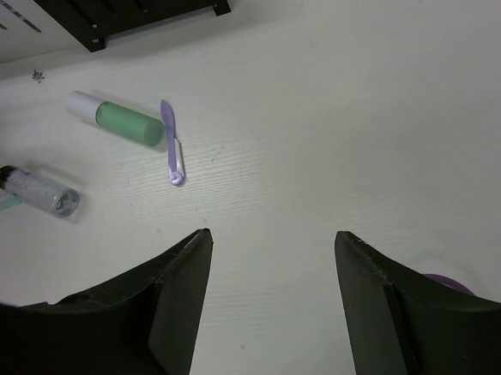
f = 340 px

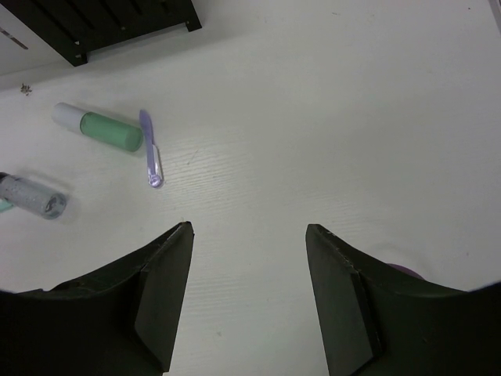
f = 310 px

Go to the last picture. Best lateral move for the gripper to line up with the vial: left.
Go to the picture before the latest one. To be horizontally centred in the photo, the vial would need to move right.
